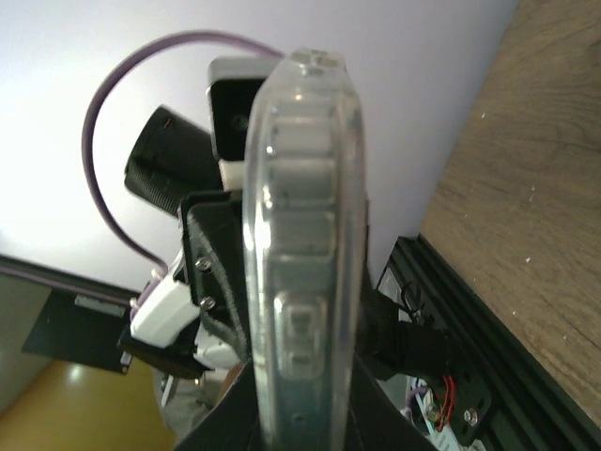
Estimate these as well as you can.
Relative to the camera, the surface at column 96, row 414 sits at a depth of 3.062 m.
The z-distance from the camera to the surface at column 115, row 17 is 0.578 m.
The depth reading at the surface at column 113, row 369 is 0.863 m.
